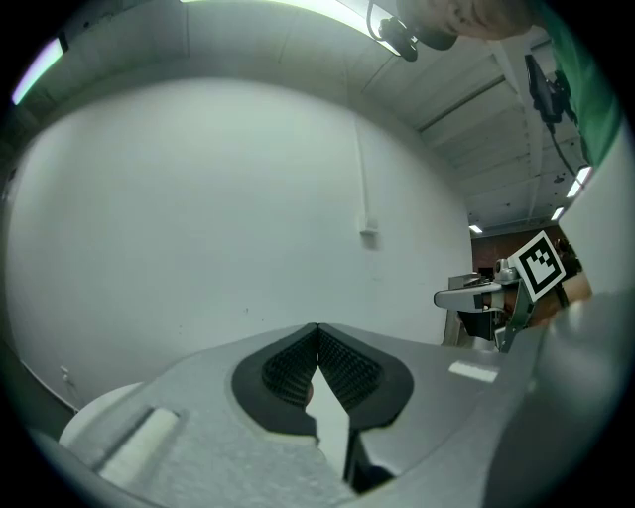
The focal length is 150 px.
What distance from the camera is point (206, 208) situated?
44.8 centimetres

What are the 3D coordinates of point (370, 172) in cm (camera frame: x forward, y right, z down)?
(77.9, 30.7, -46.6)

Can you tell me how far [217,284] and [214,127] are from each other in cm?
66.4

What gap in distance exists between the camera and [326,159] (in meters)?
0.666

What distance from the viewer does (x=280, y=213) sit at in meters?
0.554

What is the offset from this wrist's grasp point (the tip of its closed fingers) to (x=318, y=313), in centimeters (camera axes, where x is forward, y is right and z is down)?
(46.6, -0.2, 19.1)

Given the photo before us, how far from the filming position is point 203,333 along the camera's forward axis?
0.403 metres

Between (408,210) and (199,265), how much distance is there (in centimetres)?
114.4

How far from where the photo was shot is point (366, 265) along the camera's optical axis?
0.694 metres

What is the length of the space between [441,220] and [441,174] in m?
0.694

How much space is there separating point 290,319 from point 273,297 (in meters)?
0.109

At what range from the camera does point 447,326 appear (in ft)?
3.351

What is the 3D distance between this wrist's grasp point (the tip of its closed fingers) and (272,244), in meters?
0.464

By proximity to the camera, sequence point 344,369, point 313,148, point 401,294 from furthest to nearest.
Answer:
point 401,294 → point 313,148 → point 344,369

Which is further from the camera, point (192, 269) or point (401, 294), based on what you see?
point (401, 294)

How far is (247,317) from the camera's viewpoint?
1.549 feet

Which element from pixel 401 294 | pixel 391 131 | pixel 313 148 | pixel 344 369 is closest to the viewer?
pixel 344 369

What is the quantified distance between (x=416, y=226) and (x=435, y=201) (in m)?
0.500

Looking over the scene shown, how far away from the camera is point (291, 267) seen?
1.814 feet

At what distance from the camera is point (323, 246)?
2.015 ft

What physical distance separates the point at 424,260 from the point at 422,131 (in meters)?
1.597

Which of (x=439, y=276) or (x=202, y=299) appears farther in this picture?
(x=439, y=276)

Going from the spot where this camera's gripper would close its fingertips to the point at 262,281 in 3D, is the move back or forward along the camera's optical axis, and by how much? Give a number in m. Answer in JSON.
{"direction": "forward", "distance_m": 0.396}

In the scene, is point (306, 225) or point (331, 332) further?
point (306, 225)

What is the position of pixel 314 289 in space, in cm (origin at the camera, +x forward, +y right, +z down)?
(57.9, -1.3, 14.5)

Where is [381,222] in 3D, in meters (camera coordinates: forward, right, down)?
(0.765, 0.347, -0.161)

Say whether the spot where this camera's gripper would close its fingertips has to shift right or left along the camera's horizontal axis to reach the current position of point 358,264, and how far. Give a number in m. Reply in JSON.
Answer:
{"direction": "right", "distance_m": 0.183}
